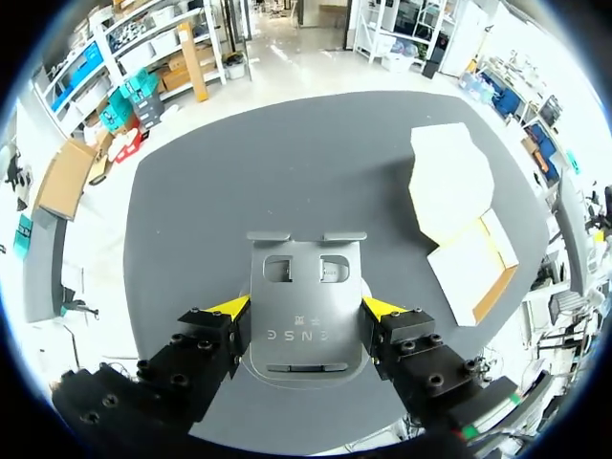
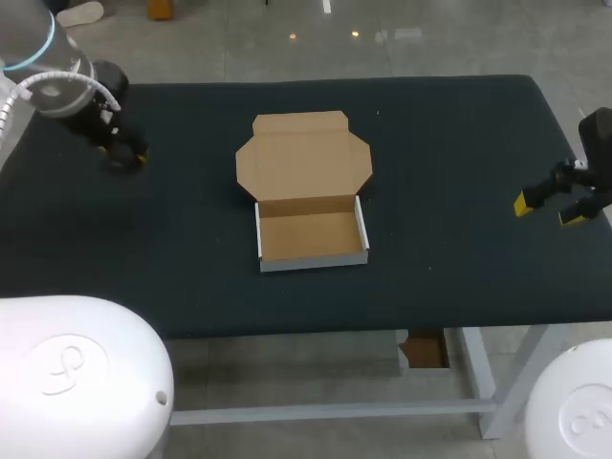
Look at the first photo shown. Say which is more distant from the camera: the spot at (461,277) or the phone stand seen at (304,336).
The spot at (461,277) is the farther one.
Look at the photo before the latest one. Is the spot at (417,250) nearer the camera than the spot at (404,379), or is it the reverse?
The spot at (404,379) is the nearer one.
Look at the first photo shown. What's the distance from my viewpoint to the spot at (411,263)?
28.2 centimetres.
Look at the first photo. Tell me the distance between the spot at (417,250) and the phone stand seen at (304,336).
Approximately 26.8 centimetres.
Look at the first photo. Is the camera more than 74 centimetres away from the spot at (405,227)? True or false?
false
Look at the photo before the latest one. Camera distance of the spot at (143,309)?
Estimated at 23.9 centimetres.
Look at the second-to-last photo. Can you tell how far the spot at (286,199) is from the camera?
It's 32.2 centimetres away.
